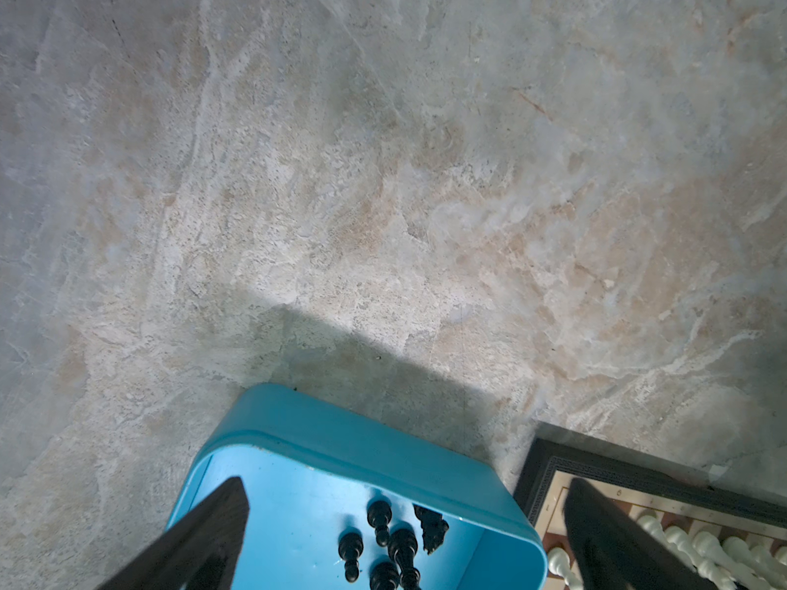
Prompt: What's the vertical misalignment between the gripper heading and the white pawn near x=557, y=558, seen in the wrist cam?
Response: In the wrist view, the vertical jog that puts the tool tip in line with the white pawn near x=557, y=558 is 15.6cm down.

Prompt: What's the vertical misalignment between the gripper heading and the black pawn near x=380, y=512, seen in the wrist cam?
Response: In the wrist view, the vertical jog that puts the tool tip in line with the black pawn near x=380, y=512 is 11.6cm down.

Prompt: To center the gripper on the white pawn near x=557, y=558, go left or right?
Response: Relative to the end effector, the white pawn near x=557, y=558 falls on the right.

Prompt: Depth of the blue tray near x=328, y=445 from the viewer?
Response: Seen from the camera, the blue tray lies at a depth of 16.0cm.

